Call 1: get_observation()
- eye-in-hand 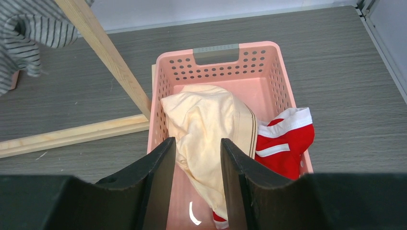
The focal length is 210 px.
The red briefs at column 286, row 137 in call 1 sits 26.5 centimeters from the camera.
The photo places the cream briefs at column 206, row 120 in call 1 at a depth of 29.3 centimeters.
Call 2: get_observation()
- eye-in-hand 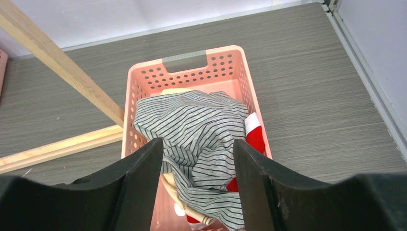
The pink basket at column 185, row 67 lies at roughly 39.1 centimeters from the camera.
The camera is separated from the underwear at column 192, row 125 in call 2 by 28.2 centimeters.
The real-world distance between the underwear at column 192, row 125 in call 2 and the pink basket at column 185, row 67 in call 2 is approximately 15.3 centimeters.
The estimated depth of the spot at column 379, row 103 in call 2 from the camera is 36.6 centimeters.
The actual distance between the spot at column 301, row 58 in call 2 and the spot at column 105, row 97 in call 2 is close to 38.5 centimeters.
